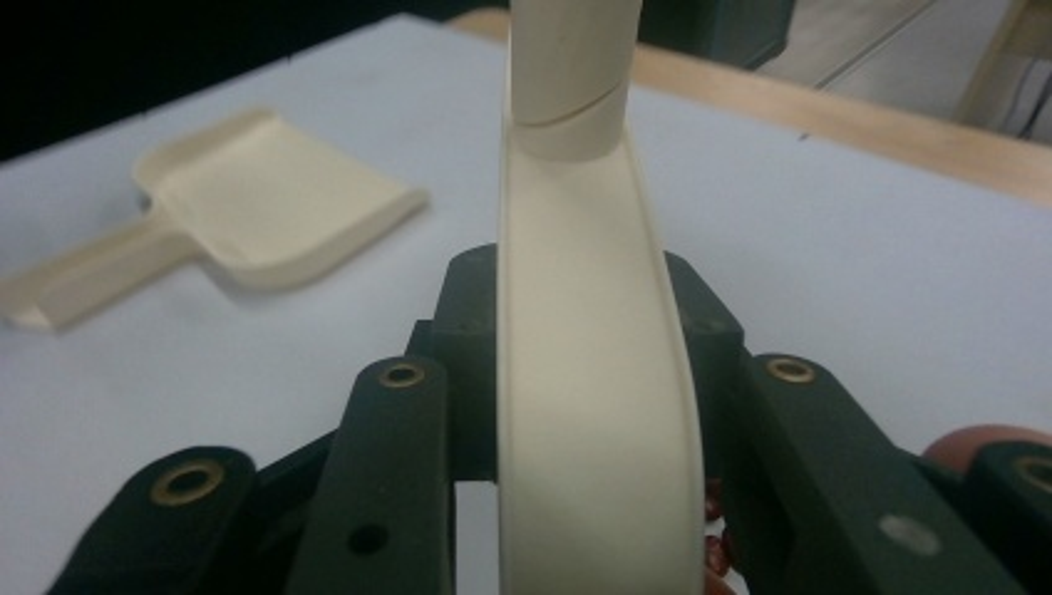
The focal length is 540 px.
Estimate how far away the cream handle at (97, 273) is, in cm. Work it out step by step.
True size ≈ 2.9 cm
Opposite edges: (85, 246), (110, 300)
Apparent size = sqrt((110 - 85)^2 + (300 - 246)^2) = 60 px
Depth = focal length * true size / apparent size = 540 * 2.9 / 60 = 26.1 cm
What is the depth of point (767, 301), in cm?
22.5
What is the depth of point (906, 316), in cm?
21.3
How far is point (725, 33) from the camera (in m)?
1.451
